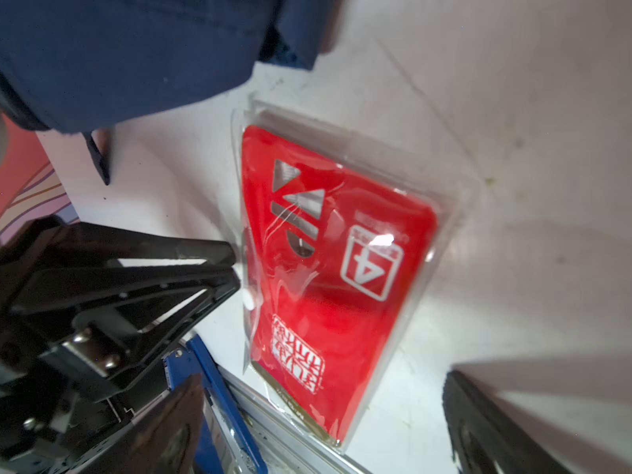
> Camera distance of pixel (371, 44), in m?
The camera is 0.069 m from pixel (371, 44).
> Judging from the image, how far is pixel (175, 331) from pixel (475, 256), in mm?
They're about 155 mm apart.
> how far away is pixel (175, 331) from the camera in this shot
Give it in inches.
The camera is 6.1 in from pixel (175, 331).
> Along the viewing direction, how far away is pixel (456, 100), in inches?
2.4 in or so.
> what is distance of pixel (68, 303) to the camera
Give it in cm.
Its depth is about 11.9 cm.
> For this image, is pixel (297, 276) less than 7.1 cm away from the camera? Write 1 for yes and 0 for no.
0
